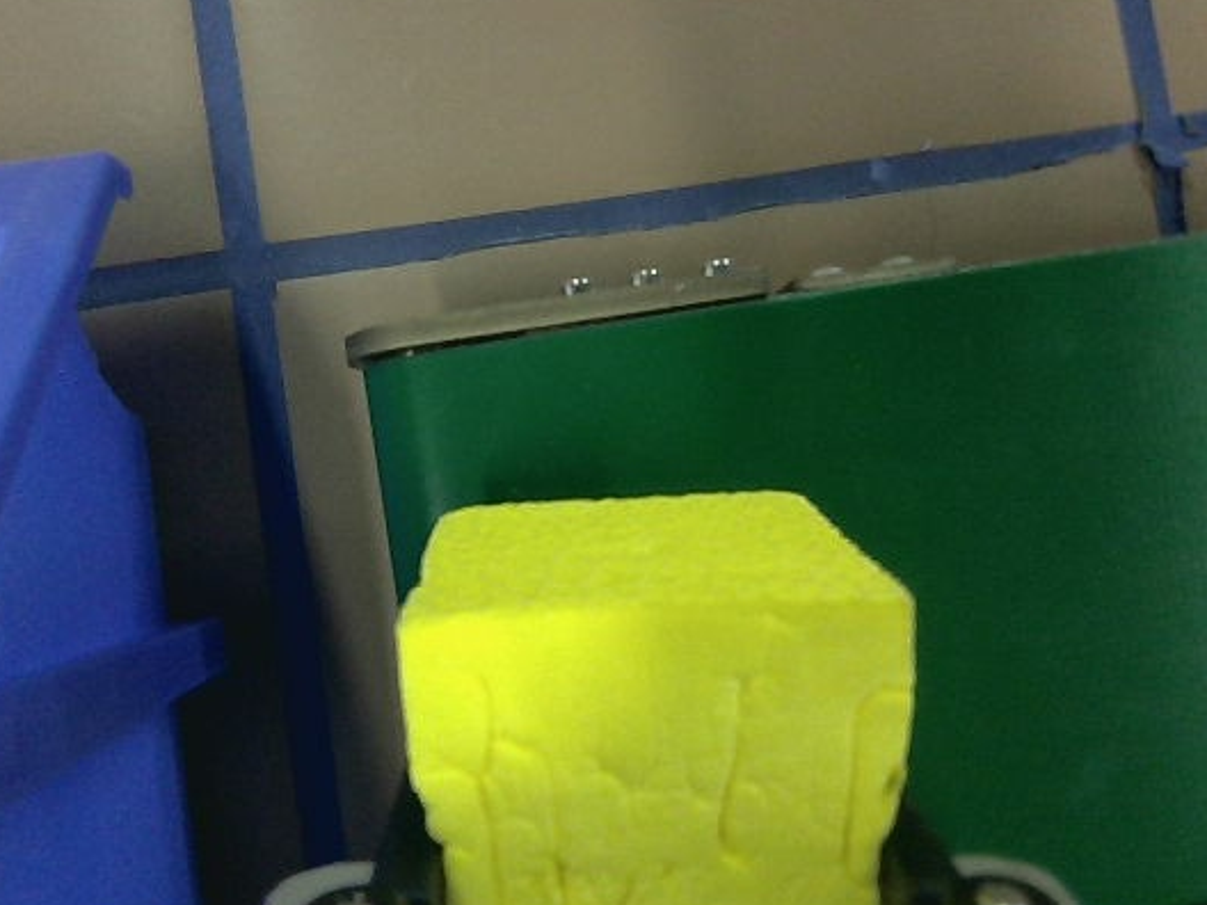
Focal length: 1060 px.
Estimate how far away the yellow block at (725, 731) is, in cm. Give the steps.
True size ≈ 6.0 cm
Edges: (408, 731), (908, 731)
Apparent size = 908 - 408 = 500 px
Distance = focal length · true size / apparent size = 1060 · 6.0 / 500 = 12.7 cm
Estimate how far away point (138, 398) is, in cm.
26.7
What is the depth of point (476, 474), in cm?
20.4
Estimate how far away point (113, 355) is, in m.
0.268
